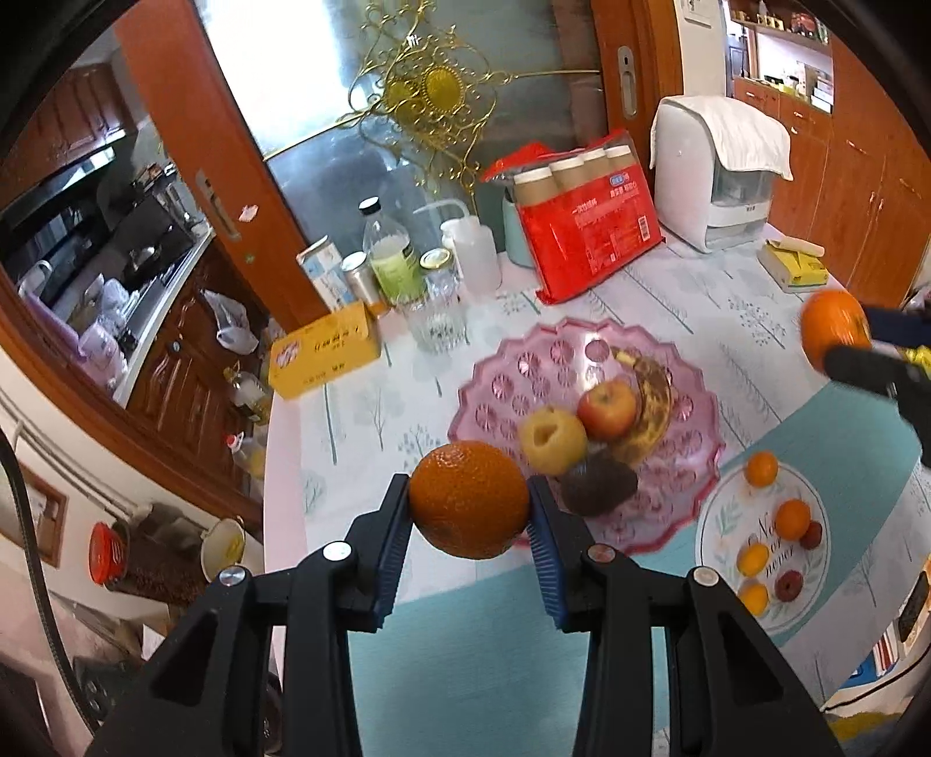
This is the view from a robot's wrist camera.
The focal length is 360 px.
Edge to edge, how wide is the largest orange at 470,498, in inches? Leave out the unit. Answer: 1.4
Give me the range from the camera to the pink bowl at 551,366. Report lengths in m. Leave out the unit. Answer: 0.417
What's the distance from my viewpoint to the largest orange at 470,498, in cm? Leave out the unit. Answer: 9.9
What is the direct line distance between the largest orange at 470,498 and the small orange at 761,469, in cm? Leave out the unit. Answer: 36.7
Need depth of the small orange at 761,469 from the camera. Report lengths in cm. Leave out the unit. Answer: 27.8
